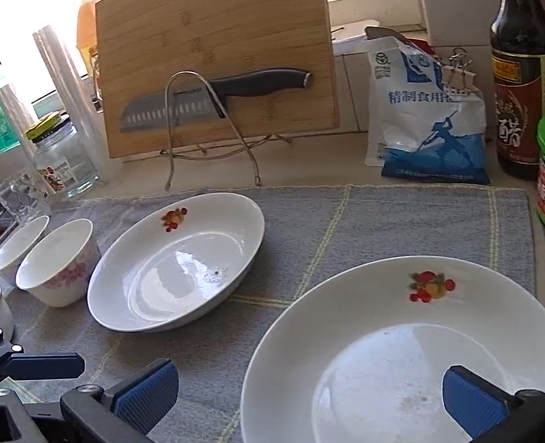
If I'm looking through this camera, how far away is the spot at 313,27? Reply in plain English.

I'd say 406 mm.

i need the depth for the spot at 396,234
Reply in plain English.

Maybe 339 mm.

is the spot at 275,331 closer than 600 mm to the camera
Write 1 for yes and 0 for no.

1

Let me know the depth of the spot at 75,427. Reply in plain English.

75 mm from the camera.

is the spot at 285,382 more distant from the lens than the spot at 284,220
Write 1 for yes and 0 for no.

0

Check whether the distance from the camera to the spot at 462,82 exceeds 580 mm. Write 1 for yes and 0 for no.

0

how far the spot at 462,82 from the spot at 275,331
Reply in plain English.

Just about 302 mm.

